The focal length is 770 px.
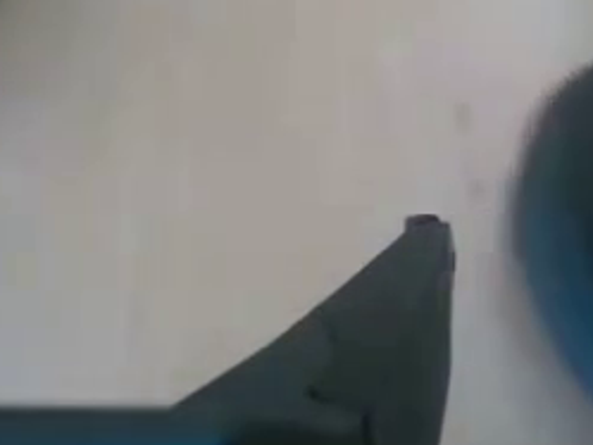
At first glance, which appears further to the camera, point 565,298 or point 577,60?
point 577,60

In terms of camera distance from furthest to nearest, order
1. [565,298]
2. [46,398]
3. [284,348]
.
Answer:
1. [46,398]
2. [565,298]
3. [284,348]

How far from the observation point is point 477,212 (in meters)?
0.150

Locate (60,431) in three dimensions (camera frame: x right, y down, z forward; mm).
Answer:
(-10, 9, 39)

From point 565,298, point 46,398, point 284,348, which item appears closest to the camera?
point 284,348

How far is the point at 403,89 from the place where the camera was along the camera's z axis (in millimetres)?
163

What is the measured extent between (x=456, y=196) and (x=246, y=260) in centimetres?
4.2

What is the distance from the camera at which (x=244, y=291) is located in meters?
0.153

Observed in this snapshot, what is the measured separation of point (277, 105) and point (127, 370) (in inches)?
2.31

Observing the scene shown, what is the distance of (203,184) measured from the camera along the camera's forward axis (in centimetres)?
16.3

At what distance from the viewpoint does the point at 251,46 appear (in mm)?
173

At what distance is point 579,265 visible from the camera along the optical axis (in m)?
0.130

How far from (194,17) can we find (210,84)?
1.9cm

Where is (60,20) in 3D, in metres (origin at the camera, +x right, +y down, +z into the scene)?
(-0.051, -0.046, 0.184)

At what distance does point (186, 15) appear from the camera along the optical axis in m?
0.180

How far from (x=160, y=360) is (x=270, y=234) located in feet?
0.097

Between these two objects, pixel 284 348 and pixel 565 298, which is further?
pixel 565 298

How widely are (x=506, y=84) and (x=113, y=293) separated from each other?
8.8 centimetres

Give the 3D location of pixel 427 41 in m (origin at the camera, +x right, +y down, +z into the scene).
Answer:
(0.029, -0.040, 0.167)

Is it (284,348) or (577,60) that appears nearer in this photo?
(284,348)

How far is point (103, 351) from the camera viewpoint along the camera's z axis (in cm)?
15.3

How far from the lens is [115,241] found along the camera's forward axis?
16.1cm
